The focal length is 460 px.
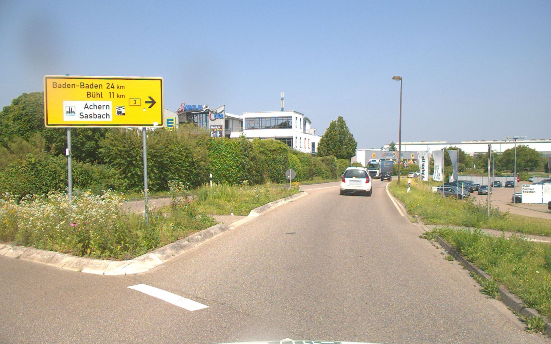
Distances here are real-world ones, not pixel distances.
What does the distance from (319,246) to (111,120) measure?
5.47m

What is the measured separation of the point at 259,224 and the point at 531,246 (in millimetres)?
6703

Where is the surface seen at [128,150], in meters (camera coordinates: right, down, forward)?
(-7.86, -0.90, 24.08)

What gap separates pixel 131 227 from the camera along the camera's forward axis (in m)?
9.32

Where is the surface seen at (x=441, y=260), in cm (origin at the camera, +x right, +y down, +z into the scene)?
(272, 147, 778)

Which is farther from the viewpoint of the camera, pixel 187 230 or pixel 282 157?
pixel 282 157

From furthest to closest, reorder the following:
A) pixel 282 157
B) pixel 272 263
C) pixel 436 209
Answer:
pixel 282 157 → pixel 436 209 → pixel 272 263

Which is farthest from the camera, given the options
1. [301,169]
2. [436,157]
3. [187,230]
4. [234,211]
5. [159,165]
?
[436,157]

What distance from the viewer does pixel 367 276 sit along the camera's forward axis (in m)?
6.69

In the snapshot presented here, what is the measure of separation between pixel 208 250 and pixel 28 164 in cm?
1496

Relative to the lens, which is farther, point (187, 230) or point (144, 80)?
point (144, 80)

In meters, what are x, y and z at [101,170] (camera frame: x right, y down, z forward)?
(-8.87, 0.04, 22.95)

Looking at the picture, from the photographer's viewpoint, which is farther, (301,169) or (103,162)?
(301,169)

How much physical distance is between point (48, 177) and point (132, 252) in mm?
15038

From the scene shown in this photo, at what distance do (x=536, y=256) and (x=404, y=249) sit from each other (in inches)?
89.7

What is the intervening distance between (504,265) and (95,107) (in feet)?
28.9

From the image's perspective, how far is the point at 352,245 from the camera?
9.33 meters

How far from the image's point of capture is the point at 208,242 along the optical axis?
9.62 m

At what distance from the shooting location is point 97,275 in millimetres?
6753

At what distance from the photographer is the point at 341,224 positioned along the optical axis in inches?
503

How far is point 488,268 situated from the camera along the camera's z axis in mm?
6656

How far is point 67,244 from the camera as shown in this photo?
8.37 metres

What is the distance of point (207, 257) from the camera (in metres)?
8.12
